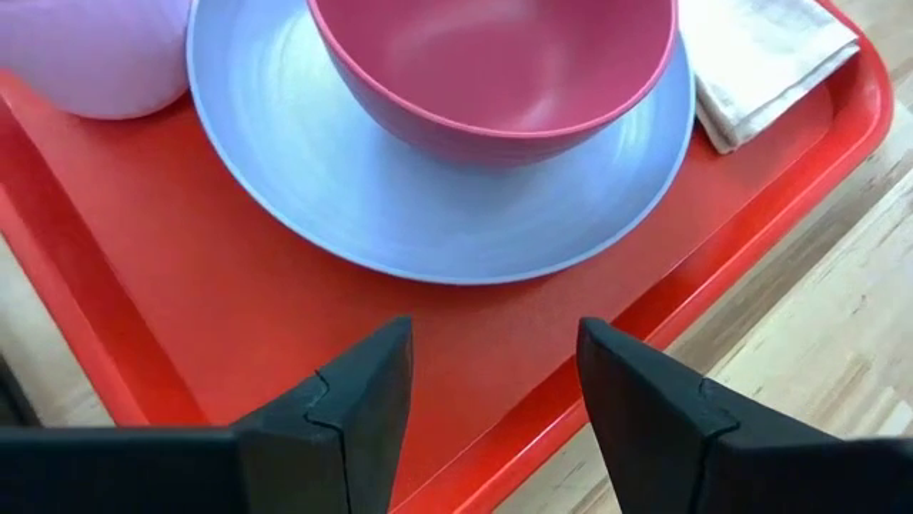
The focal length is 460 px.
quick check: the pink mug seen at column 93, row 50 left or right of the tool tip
Left, no doubt.
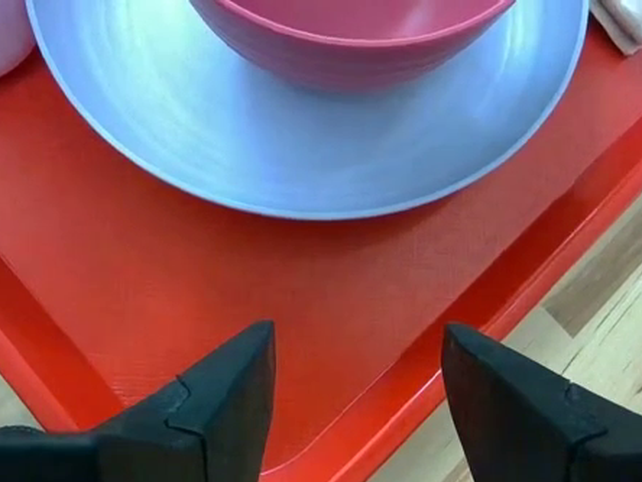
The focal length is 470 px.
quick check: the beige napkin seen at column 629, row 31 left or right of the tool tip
Right, no doubt.
